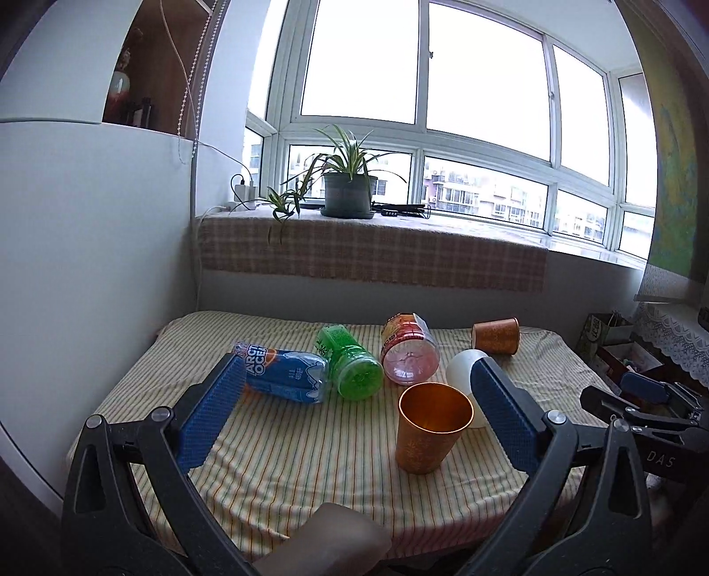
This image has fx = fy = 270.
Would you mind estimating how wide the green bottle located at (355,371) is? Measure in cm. Around 6.0 cm, I'd say.
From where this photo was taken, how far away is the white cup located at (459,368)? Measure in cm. Maybe 32.8 cm.
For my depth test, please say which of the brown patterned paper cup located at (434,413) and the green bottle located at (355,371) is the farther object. The green bottle is further away.
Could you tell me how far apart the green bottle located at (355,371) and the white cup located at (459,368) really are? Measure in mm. That's roughly 136 mm.
